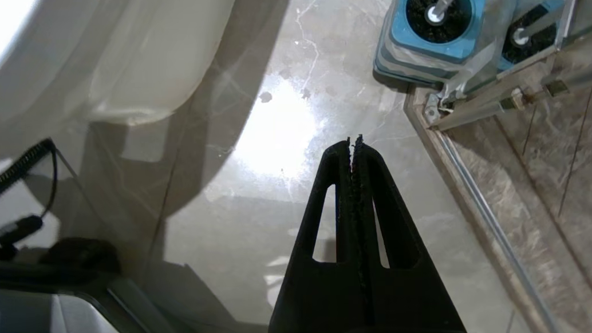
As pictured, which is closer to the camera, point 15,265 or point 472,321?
point 15,265

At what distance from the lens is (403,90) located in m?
0.601

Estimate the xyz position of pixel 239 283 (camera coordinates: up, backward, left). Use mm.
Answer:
(-190, -597, 91)

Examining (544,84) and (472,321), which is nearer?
(544,84)

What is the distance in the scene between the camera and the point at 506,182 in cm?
54.2

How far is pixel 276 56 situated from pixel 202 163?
0.697 feet

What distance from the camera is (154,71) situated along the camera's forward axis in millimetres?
511

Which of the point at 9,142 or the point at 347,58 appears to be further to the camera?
the point at 347,58

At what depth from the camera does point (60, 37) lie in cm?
23.8

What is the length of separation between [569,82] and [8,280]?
0.523m

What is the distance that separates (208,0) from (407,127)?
36.1 cm

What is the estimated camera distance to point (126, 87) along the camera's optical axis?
499 mm

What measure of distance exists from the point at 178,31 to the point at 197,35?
0.146 feet

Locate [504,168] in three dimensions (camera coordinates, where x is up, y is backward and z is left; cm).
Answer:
(-0.3, -54.5, -31.9)

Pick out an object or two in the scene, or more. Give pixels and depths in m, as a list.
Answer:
- toilet brush (437, 14): 0.425 m

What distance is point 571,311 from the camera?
52.8cm

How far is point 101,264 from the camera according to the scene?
530 millimetres

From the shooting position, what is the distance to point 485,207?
0.542 meters
